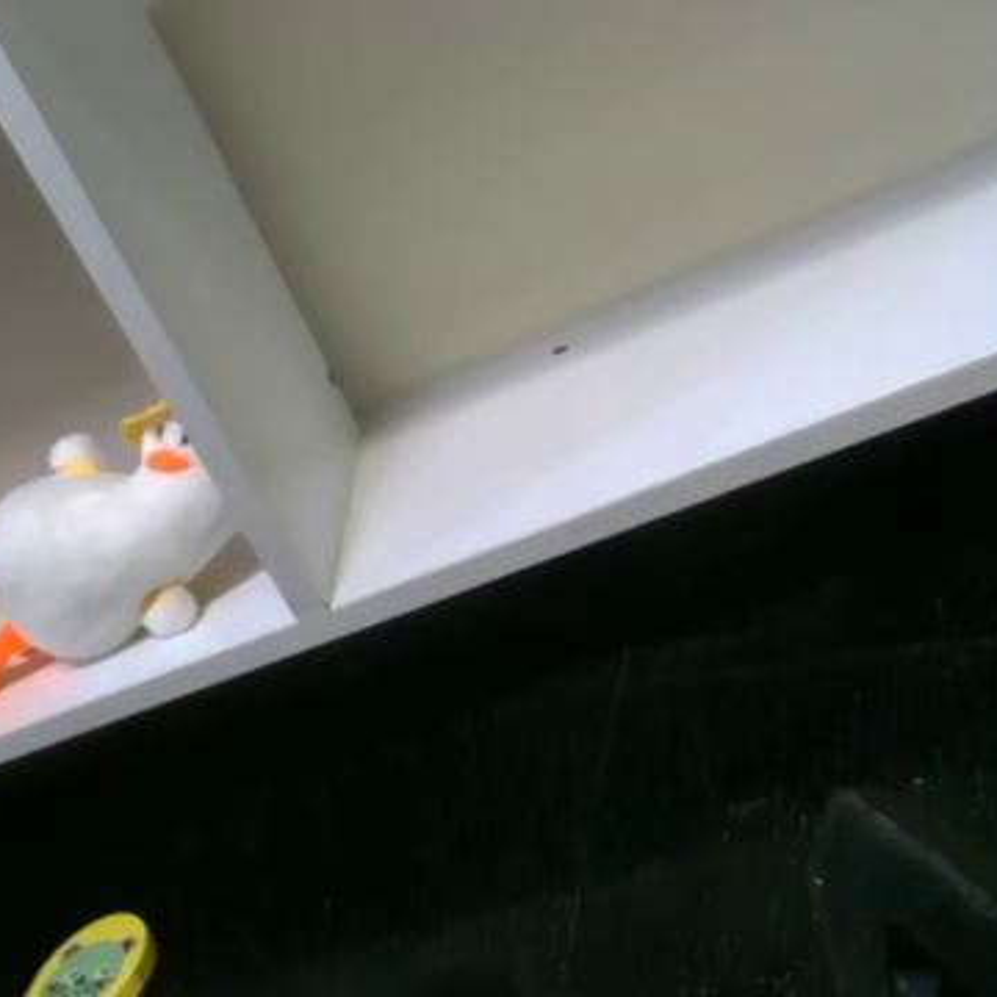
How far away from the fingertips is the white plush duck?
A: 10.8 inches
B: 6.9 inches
A
